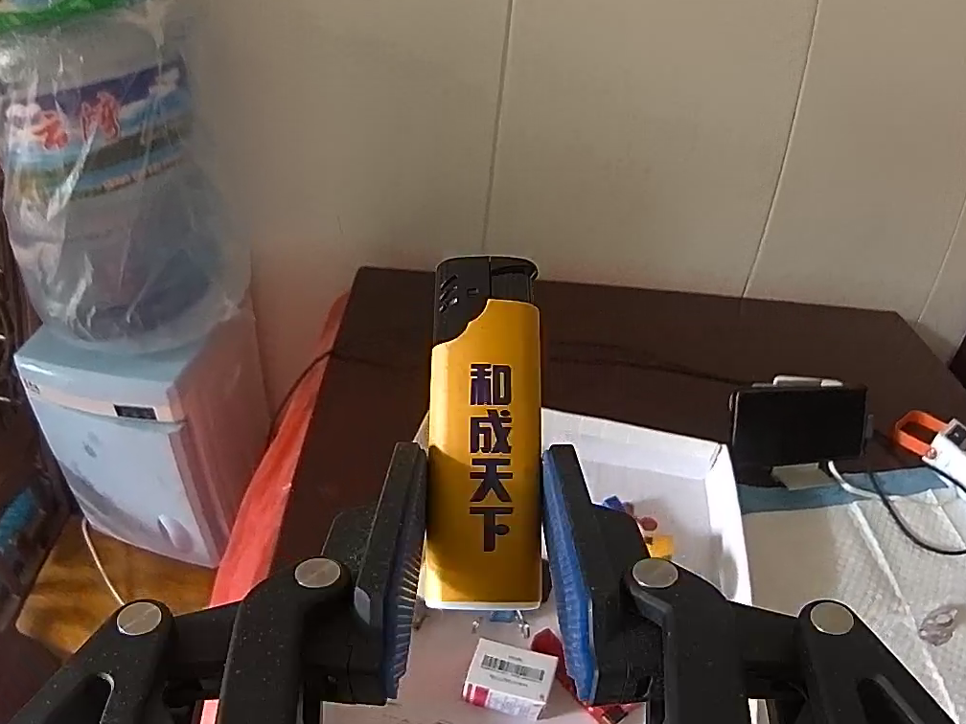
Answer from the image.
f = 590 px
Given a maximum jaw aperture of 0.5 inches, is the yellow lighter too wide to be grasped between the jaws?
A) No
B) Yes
B
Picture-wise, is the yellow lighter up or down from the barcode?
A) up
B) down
A
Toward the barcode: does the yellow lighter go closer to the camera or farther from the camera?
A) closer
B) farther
B
